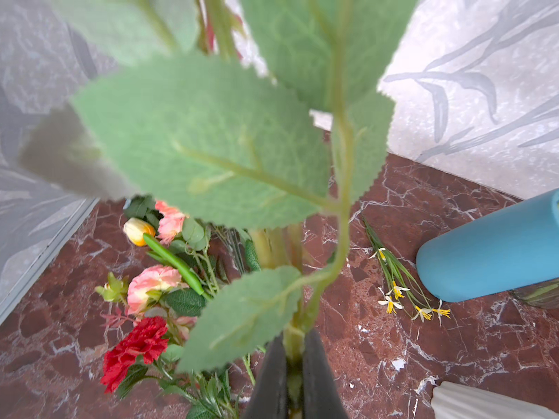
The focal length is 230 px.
Pixel column 459, row 266 nearer to the lens than pixel column 295, row 376? Return a boolean. -> false
Pixel column 476, row 140 nearer to the lens than pixel column 19, row 35? Return a boolean. -> false
Pixel column 472, row 390 nearer to the lens than pixel column 277, row 361? Return a boolean. -> false
the depth at pixel column 19, row 50? I need it in cm. Reply in plain English. -> In this image, the depth of pixel column 19, row 50 is roughly 33.1 centimetres.
how far pixel column 19, row 35 from pixel column 459, row 266
I need it in cm. Reply in plain English. -> Straight-line distance, pixel column 19, row 35 to pixel column 459, row 266: 64.7 centimetres.
